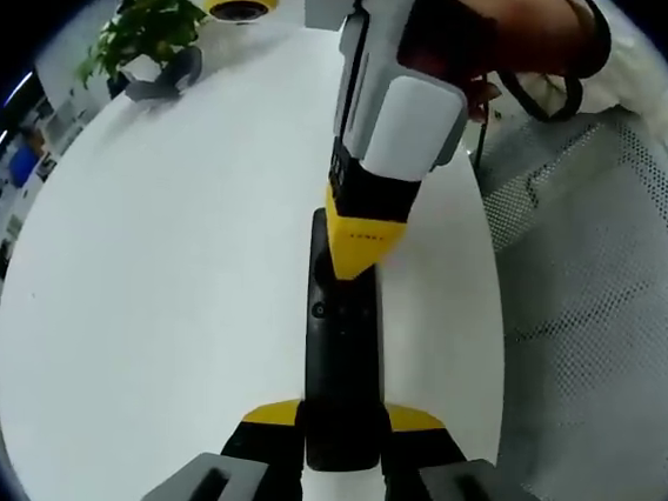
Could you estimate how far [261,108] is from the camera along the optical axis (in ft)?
0.843

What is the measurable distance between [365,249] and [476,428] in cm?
12.3

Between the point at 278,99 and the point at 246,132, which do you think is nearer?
the point at 246,132

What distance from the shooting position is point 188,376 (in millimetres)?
122

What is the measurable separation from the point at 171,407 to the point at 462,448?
0.183m

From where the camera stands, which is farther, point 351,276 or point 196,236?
point 196,236

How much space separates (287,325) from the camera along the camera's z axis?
0.137 meters

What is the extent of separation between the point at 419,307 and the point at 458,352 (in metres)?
0.036

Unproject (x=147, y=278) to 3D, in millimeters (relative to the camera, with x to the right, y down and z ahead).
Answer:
(-148, 17, 156)

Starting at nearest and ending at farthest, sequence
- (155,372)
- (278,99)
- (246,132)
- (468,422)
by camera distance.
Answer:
(468,422) < (155,372) < (246,132) < (278,99)

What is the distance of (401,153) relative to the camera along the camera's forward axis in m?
0.065

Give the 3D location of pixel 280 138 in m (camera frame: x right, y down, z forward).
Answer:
(-0.052, -0.109, 0.220)

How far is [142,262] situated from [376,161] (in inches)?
7.84

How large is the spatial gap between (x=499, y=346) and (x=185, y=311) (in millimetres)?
205

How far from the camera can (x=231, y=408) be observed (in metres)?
0.113

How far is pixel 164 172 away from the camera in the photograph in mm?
217

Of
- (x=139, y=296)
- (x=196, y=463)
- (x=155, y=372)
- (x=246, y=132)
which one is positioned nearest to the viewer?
(x=196, y=463)

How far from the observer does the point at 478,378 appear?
114 millimetres

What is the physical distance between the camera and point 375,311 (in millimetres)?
121

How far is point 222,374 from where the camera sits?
12.3 centimetres

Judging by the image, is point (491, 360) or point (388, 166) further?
point (491, 360)

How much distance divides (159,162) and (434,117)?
29.7 centimetres

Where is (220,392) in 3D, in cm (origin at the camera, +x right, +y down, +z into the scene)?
(-6.8, 8.1, 11.8)
